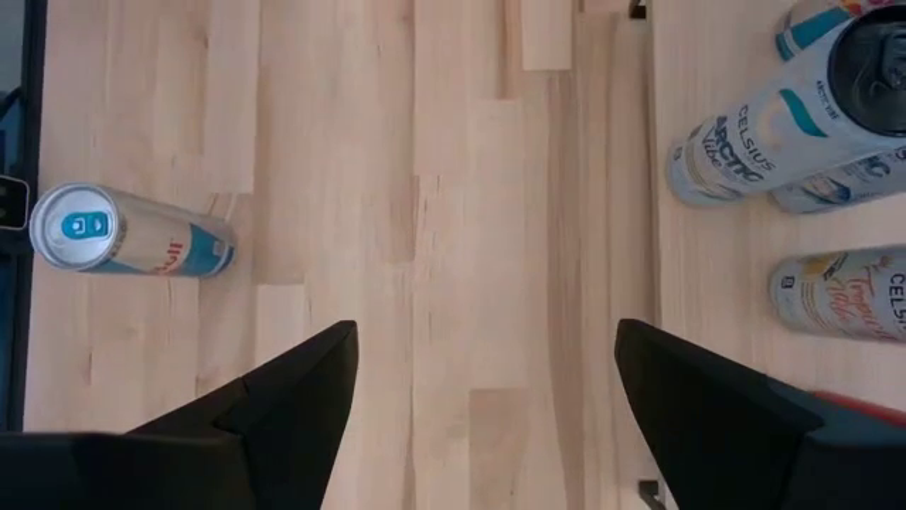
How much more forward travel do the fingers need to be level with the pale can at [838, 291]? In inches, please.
Close to 5.8 in.

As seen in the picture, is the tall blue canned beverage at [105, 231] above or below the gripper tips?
The tall blue canned beverage at [105, 231] appears above the gripper tips in the picture.

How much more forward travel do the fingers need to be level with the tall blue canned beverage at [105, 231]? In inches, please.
Close to 5.8 in.

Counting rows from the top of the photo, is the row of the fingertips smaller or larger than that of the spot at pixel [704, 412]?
The row number is smaller for the fingertips.

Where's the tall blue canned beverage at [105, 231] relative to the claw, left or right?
The tall blue canned beverage at [105, 231]? left.

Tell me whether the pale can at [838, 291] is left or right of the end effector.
The pale can at [838, 291]? right.

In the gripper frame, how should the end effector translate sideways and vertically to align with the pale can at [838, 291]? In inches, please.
The gripper should go 8.6 in right and 2.2 in down.

